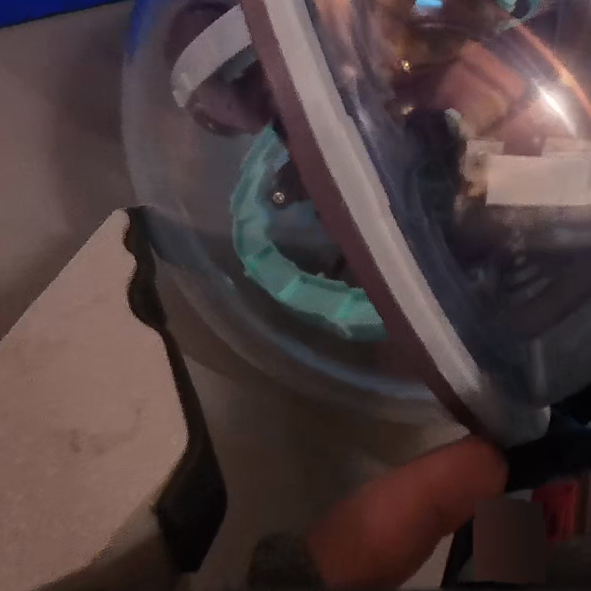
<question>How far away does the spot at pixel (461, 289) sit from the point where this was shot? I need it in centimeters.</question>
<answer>9.1 centimeters</answer>
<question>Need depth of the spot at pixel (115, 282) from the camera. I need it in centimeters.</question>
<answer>10.8 centimeters</answer>
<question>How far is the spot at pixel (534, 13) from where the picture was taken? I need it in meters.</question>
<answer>0.090 meters</answer>
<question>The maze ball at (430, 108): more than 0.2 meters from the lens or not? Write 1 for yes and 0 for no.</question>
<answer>0</answer>
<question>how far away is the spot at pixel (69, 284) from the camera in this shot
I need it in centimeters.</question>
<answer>11.0 centimeters</answer>
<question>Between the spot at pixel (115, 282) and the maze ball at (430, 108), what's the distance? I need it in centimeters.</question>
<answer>6.1 centimeters</answer>
